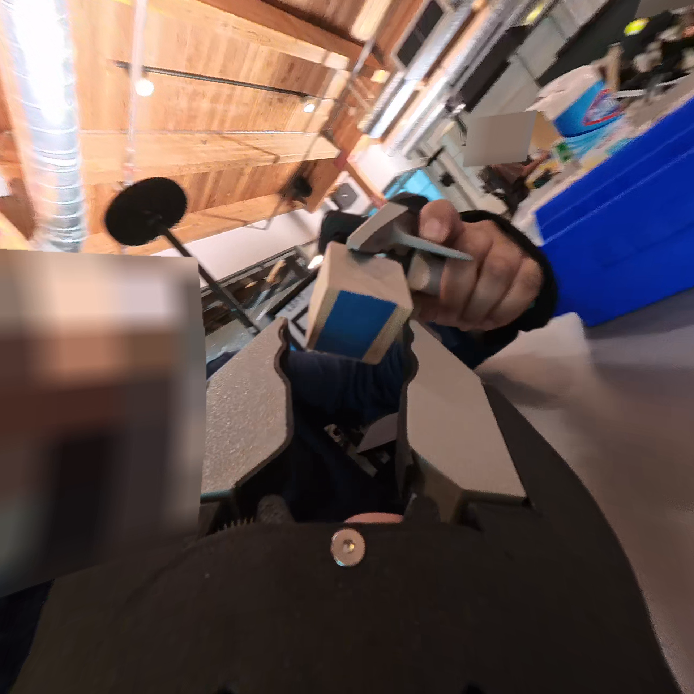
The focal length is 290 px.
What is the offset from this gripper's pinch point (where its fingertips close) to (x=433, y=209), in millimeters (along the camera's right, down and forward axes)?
(48, -61, 6)

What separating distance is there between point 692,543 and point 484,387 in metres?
0.13

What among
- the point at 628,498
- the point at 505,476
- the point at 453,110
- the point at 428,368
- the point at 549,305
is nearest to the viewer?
the point at 505,476

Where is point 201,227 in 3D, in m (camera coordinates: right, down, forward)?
(-2.063, -1.694, 4.129)

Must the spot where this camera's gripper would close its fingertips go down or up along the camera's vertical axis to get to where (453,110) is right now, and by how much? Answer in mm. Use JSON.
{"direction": "up", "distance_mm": 1114}

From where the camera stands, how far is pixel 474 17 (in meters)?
4.43

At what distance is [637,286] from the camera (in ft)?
0.82

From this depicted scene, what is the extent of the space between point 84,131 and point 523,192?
157.96 inches

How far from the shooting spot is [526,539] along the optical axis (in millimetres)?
54

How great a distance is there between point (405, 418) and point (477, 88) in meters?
1.72

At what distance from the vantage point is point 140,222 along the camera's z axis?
134.6 cm

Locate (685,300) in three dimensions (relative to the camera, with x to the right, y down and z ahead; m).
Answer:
(0.271, -0.038, 0.234)

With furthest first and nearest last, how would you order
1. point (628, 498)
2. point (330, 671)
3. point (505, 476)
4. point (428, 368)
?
point (628, 498) > point (428, 368) > point (505, 476) > point (330, 671)

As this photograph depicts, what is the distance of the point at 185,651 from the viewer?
0.128ft

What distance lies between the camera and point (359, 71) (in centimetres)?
386.2

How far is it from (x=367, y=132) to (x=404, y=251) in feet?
16.35

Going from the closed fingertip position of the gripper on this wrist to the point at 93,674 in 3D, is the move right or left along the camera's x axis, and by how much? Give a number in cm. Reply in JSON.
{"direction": "left", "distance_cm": 3.2}

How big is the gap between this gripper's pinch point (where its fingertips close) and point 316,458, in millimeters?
311

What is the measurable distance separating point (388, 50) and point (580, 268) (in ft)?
17.72

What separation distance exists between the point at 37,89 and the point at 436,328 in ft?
7.29

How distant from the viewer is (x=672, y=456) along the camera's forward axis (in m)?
0.15

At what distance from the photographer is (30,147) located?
5.193 feet

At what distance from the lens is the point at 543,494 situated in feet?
0.20

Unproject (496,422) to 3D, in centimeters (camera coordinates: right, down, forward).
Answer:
(4.1, 2.0, 7.9)

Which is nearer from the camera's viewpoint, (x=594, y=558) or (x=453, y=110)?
(x=594, y=558)

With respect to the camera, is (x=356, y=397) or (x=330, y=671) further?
(x=356, y=397)

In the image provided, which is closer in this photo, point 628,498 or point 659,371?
point 628,498
